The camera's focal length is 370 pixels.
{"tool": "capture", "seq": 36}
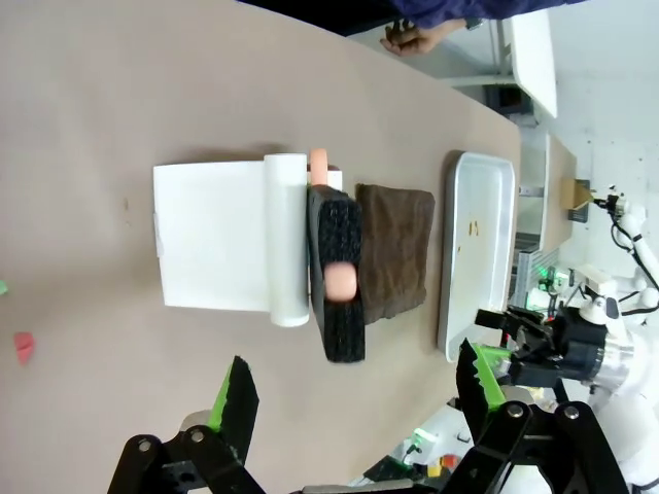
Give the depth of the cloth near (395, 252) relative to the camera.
46.2 centimetres.
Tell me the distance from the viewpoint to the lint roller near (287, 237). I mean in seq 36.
22.4 centimetres.
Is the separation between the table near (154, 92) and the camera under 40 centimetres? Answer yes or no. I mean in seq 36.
Yes.
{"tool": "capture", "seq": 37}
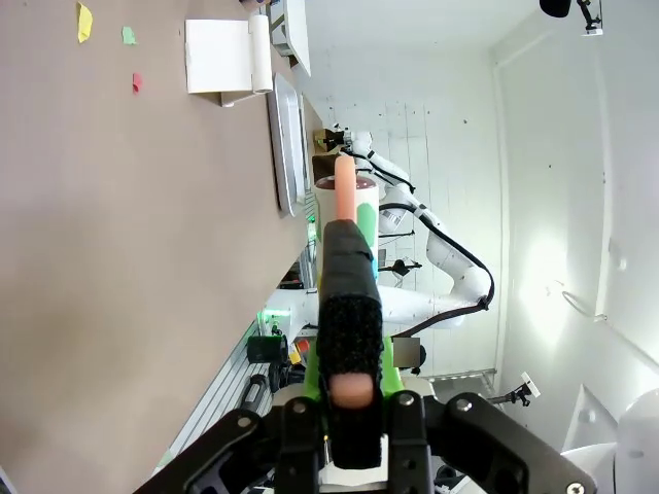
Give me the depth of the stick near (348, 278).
11.5 centimetres.
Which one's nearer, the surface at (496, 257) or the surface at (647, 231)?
The surface at (647, 231).
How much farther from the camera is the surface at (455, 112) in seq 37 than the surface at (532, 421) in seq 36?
400.5 centimetres.
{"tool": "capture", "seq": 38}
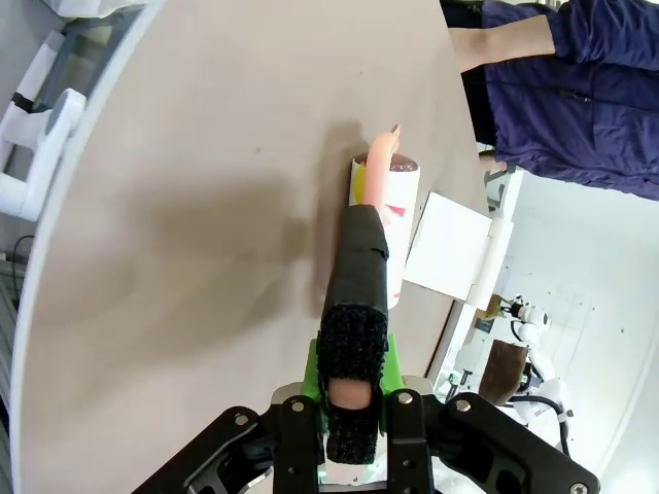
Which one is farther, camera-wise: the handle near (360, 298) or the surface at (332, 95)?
The surface at (332, 95).
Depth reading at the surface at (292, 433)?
9.3 centimetres.
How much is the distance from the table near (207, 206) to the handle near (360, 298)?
8.3 centimetres.
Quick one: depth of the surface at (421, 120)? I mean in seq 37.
417.7 centimetres.
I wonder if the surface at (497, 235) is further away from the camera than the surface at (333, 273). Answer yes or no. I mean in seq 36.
Yes.
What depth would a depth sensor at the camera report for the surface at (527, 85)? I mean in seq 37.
306.9 centimetres.
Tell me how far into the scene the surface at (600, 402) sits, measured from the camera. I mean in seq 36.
37.0 centimetres.
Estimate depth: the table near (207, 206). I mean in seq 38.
15.3 centimetres.
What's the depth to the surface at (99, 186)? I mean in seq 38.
10.7 centimetres.
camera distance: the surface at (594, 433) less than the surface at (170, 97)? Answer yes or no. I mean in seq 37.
No.
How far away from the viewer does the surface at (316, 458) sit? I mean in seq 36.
43.8 centimetres.
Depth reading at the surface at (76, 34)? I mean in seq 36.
16.8 centimetres.
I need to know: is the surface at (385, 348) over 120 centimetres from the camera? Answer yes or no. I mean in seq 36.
No.
